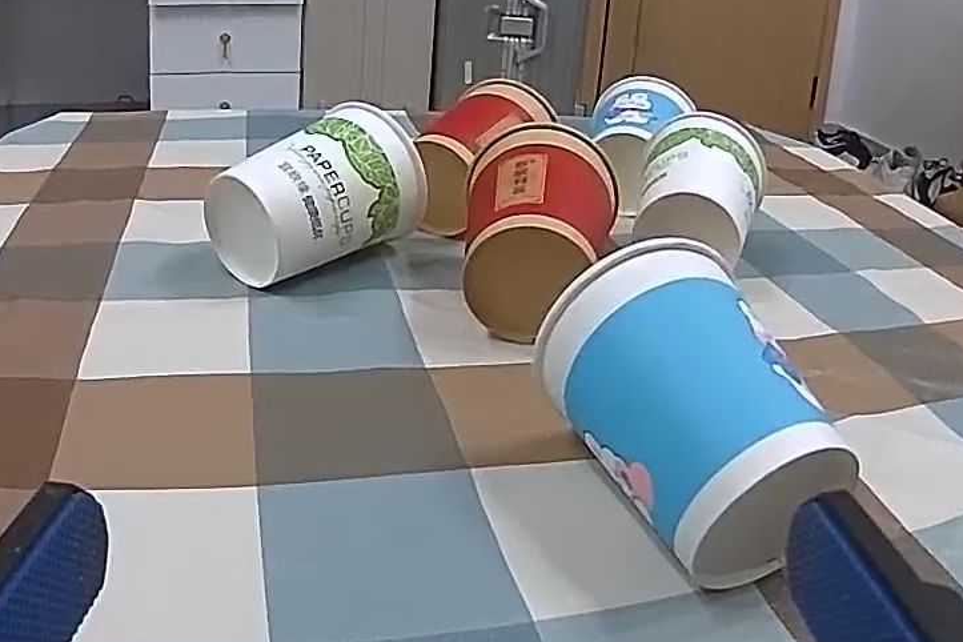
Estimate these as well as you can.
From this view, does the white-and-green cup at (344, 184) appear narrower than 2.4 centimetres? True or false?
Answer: false
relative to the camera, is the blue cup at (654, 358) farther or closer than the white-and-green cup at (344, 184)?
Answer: closer
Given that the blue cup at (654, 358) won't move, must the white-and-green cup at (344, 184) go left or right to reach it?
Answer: right
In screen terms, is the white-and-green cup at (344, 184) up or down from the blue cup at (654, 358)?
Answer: up
